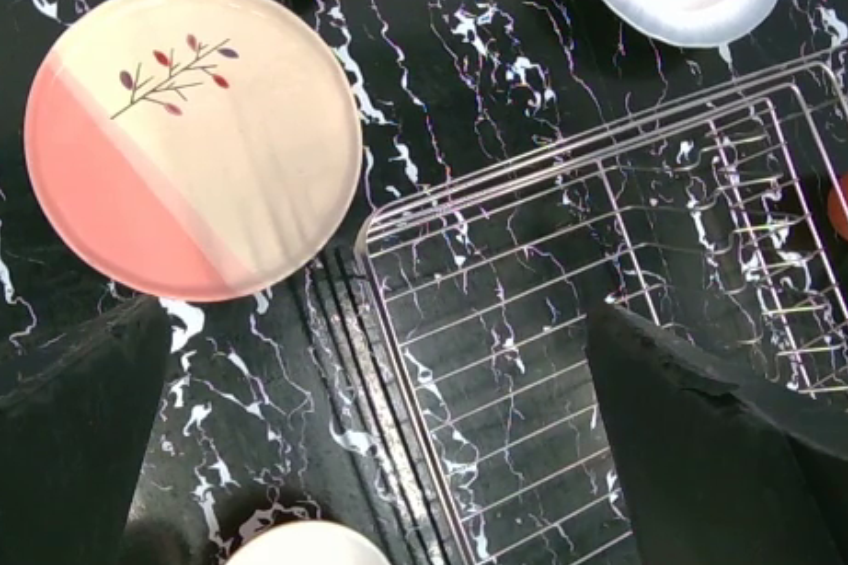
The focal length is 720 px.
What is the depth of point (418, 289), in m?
0.497
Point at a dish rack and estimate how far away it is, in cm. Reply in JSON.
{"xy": [677, 212], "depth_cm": 56.3}
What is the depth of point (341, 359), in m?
0.476
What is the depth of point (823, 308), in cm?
58.9
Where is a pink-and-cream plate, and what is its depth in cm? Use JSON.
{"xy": [195, 133], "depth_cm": 46.3}
